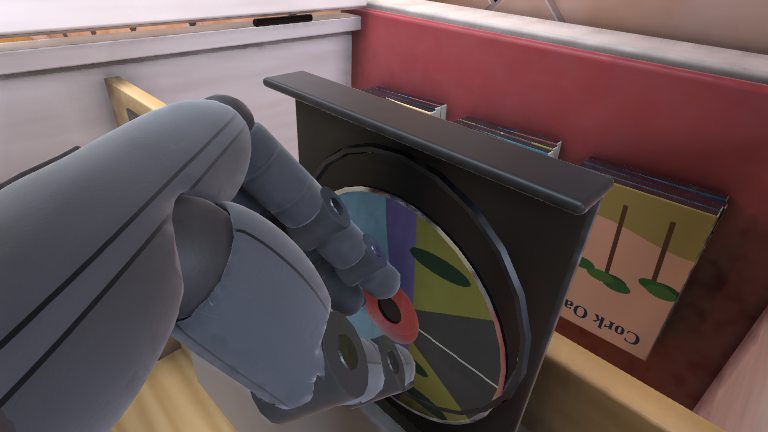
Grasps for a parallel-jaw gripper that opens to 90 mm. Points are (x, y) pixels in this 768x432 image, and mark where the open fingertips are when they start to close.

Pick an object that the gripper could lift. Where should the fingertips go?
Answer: [[436, 93], [439, 172]]

